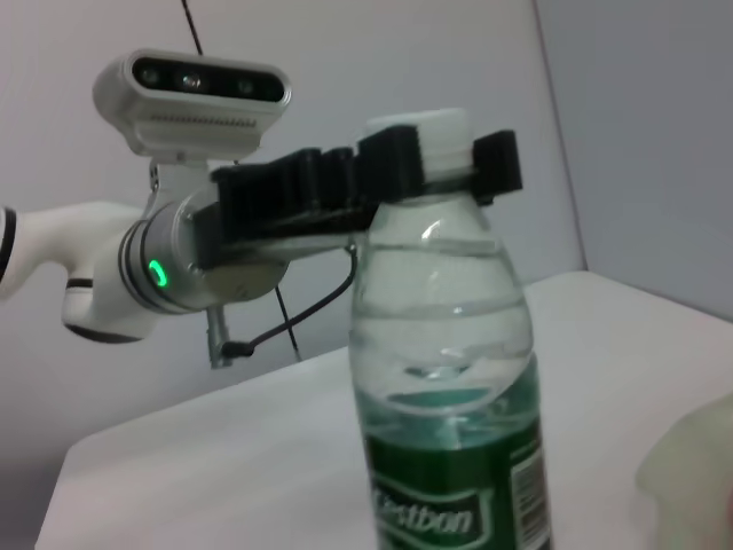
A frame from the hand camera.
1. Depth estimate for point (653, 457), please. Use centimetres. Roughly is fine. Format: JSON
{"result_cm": 37}
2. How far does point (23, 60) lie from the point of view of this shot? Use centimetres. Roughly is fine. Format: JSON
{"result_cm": 65}
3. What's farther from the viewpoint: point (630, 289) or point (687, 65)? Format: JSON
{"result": "point (630, 289)"}
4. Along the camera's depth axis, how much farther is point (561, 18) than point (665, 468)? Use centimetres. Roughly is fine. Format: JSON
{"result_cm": 33}
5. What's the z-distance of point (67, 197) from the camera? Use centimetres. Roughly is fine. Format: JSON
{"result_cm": 68}
